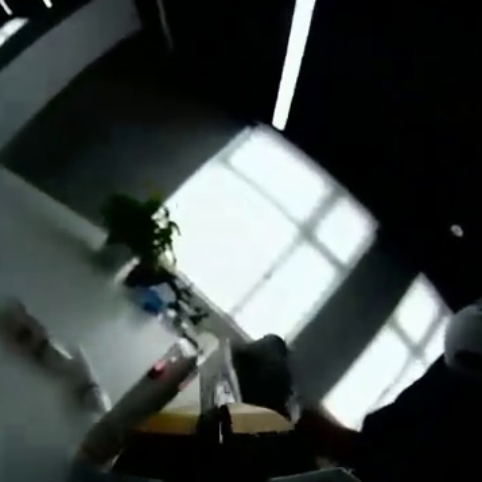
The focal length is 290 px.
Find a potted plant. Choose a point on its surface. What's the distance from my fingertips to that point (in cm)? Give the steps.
Where the fingertips would meet: at (198, 391), depth ≈ 12.4 cm
Potted plant: at (139, 225), depth ≈ 111.5 cm
Forward = object depth − fingertip depth = 111.5 − 12.4 = 99.1 cm
Right of the fingertips ≈ -25.8 cm
Down from the fingertips ≈ -27.5 cm
Total distance = √(forward² + right² + down²) = √(99.1² + (-25.8)² + (-27.5)²) = 106.0 cm
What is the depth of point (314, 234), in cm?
257.4
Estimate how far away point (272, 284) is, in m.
2.539
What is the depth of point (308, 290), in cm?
252.5
